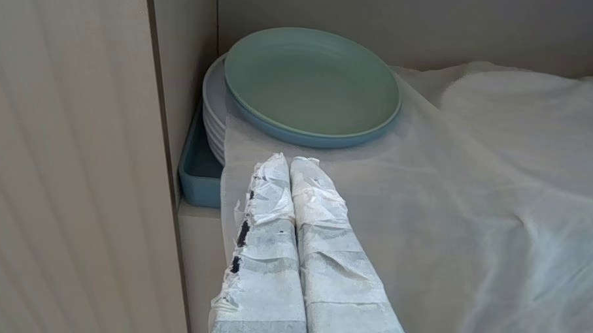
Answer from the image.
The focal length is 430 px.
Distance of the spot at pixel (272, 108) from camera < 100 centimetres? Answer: yes
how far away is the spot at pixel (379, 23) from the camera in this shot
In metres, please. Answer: About 0.65 metres.
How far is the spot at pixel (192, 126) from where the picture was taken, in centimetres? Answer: It's roughly 42 centimetres from the lens.
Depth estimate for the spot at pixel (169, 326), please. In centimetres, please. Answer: 49 centimetres or so.
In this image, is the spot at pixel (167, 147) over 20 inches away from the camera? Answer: no
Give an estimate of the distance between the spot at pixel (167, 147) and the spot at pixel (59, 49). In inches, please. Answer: Looks like 4 inches.
